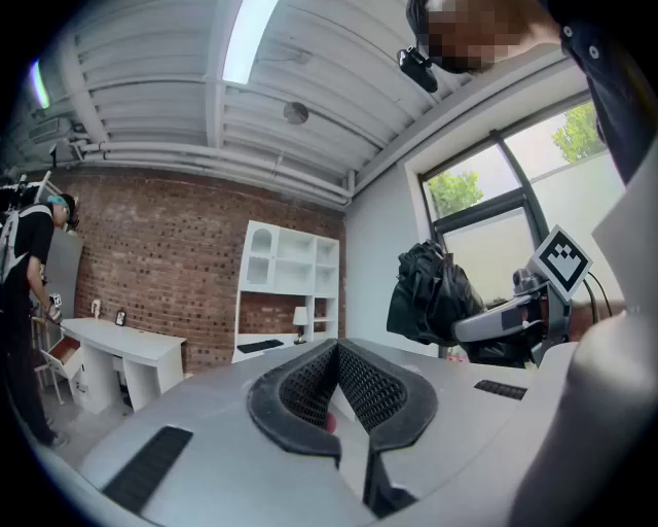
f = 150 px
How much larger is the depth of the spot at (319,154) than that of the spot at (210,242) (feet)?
1.1 ft
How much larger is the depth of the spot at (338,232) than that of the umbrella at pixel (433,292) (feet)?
6.7 ft
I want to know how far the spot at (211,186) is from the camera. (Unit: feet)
4.7 ft
